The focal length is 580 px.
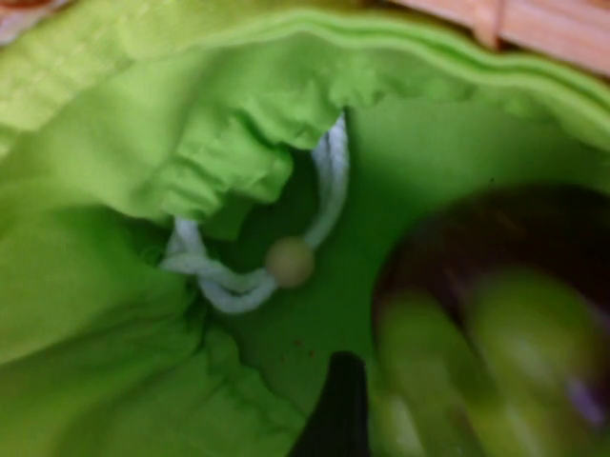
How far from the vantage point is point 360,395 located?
0.319 ft

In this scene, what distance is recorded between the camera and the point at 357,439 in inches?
3.34

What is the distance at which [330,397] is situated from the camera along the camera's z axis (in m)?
0.10

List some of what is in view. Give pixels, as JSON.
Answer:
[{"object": "small pale bead", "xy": [288, 262]}, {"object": "white drawstring cord", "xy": [324, 181]}, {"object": "dark fruit", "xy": [504, 238]}]
